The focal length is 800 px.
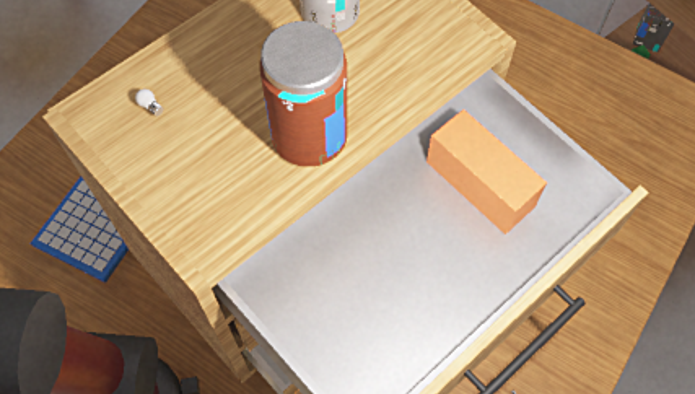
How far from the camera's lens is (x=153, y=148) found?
2.814 ft

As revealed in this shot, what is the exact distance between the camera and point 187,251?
80.6 cm

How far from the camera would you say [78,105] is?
34.72 inches

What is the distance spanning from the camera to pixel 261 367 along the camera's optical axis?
3.429ft

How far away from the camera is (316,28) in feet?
2.434

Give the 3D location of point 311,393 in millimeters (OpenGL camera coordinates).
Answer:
(-35, -194, -791)

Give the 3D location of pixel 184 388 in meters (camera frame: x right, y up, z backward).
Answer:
(-0.222, -0.262, -1.103)

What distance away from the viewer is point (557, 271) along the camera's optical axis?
0.814m

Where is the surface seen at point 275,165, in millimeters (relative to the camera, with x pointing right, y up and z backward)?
(-75, 34, -849)

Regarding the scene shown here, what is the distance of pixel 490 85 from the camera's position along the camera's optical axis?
0.956m

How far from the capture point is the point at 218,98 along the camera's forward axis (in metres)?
0.886

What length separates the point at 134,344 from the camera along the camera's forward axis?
3.099 ft

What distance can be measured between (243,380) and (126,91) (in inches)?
17.57
